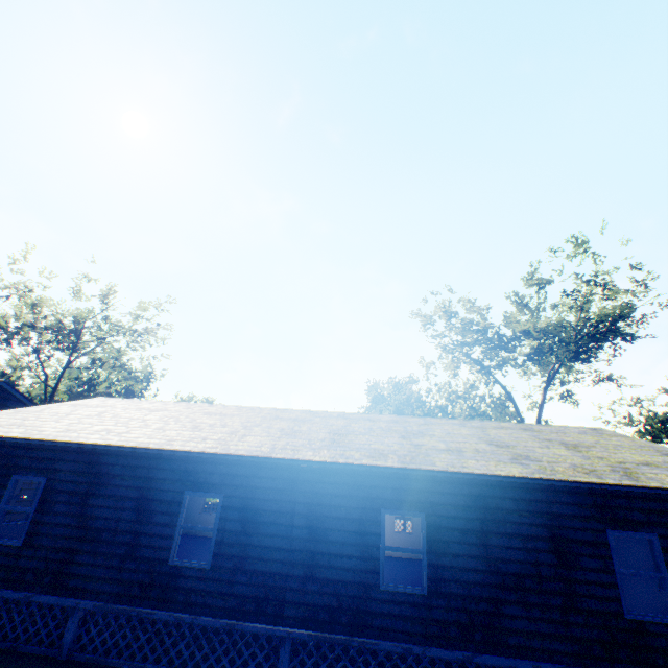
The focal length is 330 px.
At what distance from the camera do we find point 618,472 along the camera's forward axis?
7.44 meters

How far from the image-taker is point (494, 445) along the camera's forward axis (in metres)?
9.47

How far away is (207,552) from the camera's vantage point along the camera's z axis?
44.8ft

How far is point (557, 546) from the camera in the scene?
7.46 meters

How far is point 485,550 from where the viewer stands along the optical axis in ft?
24.8

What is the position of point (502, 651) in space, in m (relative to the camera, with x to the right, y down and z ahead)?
(3.45, 6.50, 6.83)

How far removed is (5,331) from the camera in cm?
3269

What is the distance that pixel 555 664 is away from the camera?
6676 millimetres

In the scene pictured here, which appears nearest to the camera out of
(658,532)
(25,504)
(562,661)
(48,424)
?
(562,661)

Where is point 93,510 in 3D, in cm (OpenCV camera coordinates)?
(-621, 456, 862)

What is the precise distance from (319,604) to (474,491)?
4359mm

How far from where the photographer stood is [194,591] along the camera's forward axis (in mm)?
7723

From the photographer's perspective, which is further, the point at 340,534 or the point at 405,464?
the point at 340,534

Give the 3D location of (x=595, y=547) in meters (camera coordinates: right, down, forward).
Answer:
(5.79, 4.73, 7.39)

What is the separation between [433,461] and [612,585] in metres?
4.41

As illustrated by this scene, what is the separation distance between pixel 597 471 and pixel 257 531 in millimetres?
7958

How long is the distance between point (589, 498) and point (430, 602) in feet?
14.3

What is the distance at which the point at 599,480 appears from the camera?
6.82 meters

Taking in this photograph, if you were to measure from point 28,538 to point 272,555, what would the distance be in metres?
6.35

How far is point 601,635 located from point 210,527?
28.6ft

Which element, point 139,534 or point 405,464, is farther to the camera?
point 139,534

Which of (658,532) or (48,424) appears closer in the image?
(658,532)

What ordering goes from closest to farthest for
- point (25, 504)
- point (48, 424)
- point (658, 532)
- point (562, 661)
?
point (562, 661) < point (658, 532) < point (48, 424) < point (25, 504)
